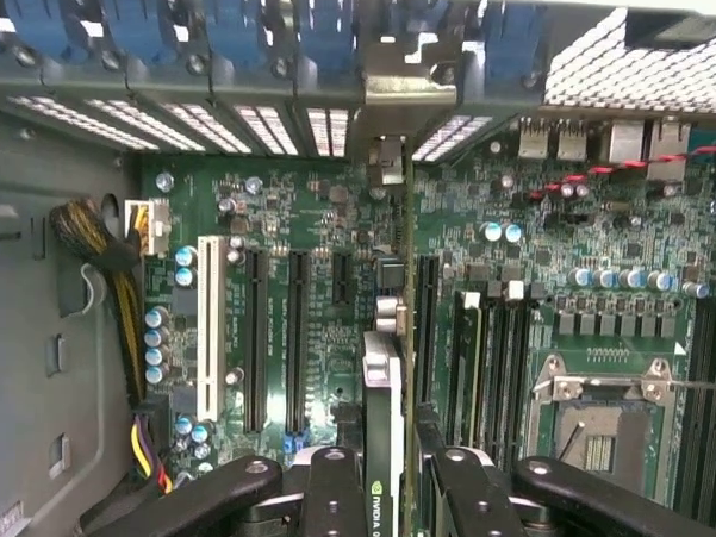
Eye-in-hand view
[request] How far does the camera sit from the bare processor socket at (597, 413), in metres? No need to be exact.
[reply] Depth: 0.24 m.
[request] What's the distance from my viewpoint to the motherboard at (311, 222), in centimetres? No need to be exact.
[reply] It's roughly 23 cm from the lens.
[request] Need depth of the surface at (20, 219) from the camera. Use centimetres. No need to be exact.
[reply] The depth is 15 cm.
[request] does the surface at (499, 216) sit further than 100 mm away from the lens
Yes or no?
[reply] yes
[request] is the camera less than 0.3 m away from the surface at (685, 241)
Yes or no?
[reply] yes
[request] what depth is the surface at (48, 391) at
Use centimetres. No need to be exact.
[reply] It's about 16 cm away.
